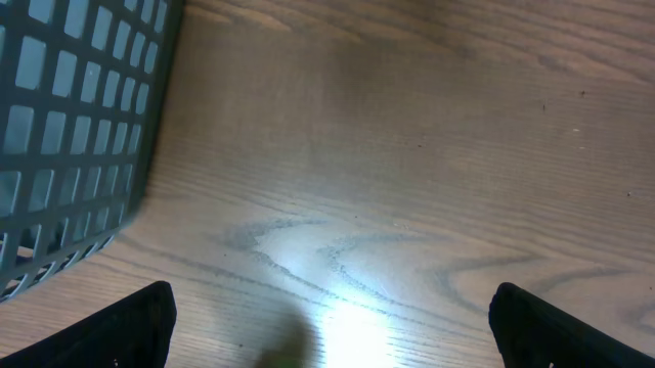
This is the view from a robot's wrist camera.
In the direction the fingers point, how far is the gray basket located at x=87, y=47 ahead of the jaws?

15.6 cm from the fingertips.

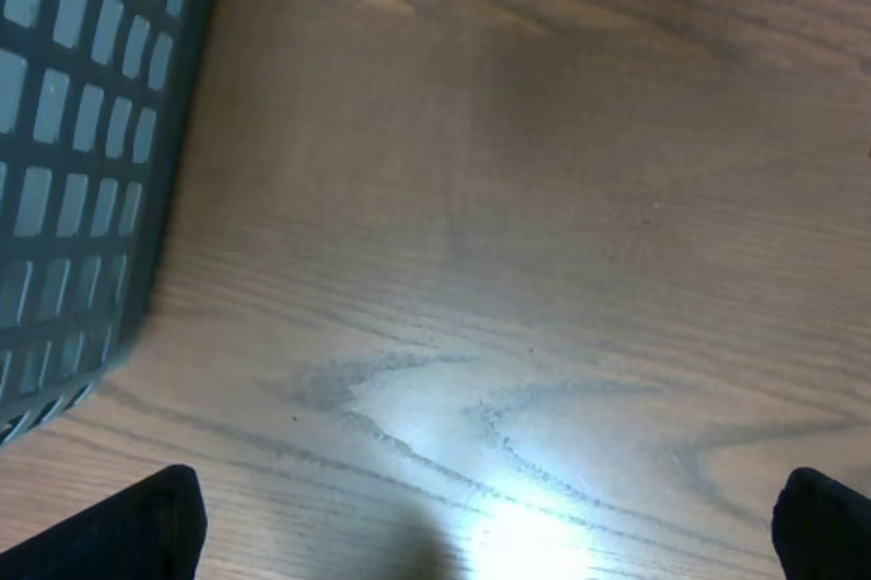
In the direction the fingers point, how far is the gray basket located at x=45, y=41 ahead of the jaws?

15.6 cm from the fingertips.

